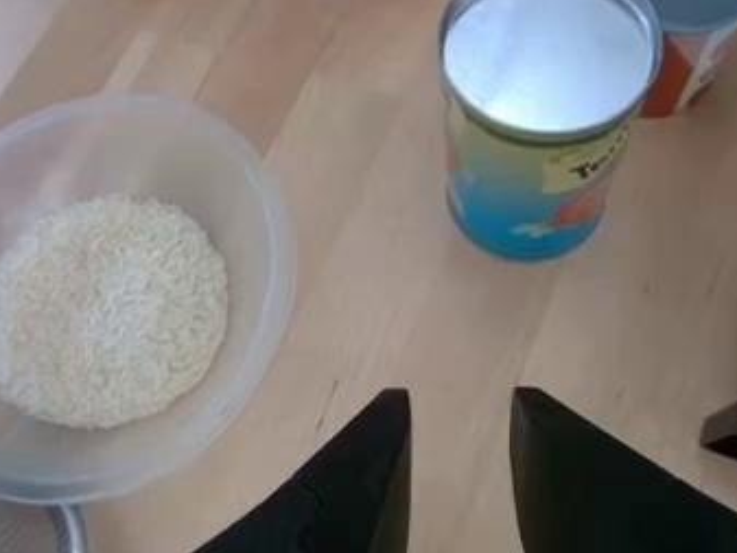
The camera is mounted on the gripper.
* **lateral correction for the bowl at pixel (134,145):** left
* **the bowl along-axis offset from the gripper tips (m):** 0.200
* **distance, fingertips to the silver-topped can at pixel (552,31) (m):** 0.154
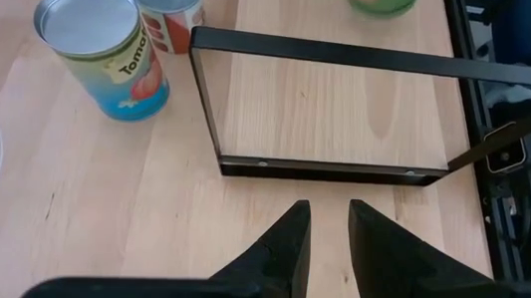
* **lateral correction for the silver-topped can at pixel (88,24):** left
* **the silver-topped can at pixel (88,24) along-axis offset from the gripper tips (m):** 0.148
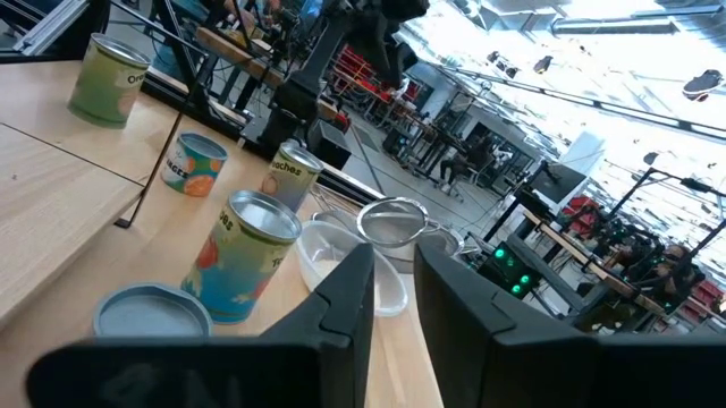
* **lateral correction for the small cylindrical tin at pixel (258,228):** left
* **the small cylindrical tin at pixel (258,228) along-axis offset from the gripper tips (m):** 0.153
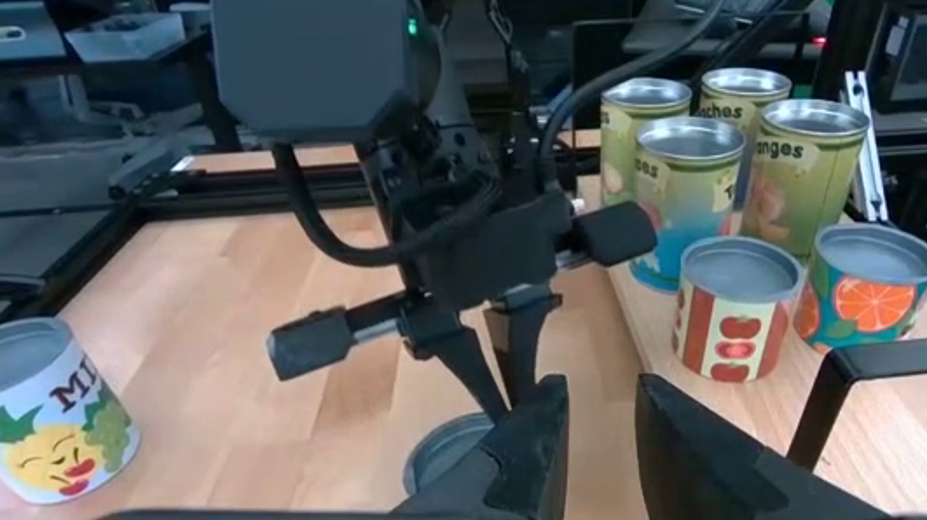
* **lateral correction for the tall pineapple can at pixel (643,100):** right
* **the tall pineapple can at pixel (643,100) along-axis offset from the gripper tips (m):** 0.342
